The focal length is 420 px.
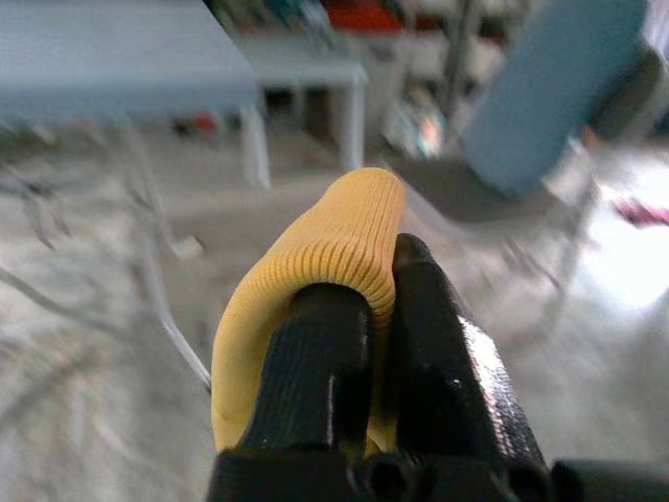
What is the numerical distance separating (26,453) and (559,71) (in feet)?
4.40

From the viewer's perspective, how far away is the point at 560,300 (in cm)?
110.0

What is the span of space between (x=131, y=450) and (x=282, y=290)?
3.192 ft

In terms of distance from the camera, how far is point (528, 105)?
93.4 centimetres

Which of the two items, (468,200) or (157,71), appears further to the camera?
(468,200)

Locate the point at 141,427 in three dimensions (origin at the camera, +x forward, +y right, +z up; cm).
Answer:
(89.1, -40.2, -37.9)

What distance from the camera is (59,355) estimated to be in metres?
1.02

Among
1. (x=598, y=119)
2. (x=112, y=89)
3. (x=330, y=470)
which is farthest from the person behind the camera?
(x=598, y=119)

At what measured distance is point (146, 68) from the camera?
497 millimetres

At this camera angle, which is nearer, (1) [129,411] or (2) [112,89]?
(2) [112,89]

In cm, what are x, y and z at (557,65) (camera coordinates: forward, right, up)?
(89.8, 47.6, 38.5)

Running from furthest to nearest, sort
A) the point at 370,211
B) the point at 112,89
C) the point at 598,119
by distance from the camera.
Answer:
1. the point at 598,119
2. the point at 112,89
3. the point at 370,211

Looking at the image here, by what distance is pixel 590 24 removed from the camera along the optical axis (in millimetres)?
861

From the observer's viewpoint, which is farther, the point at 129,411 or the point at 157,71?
the point at 129,411

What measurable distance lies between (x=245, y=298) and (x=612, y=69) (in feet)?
3.43

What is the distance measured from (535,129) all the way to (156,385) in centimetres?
101.5

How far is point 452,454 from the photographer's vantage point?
0.07m

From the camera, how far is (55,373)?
3.219ft

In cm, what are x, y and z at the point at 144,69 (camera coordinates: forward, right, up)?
(49.3, -21.9, 20.6)

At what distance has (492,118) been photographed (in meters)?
1.00

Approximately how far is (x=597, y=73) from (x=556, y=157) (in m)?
0.18

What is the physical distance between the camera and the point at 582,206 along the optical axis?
905 mm

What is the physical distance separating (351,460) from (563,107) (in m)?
1.01
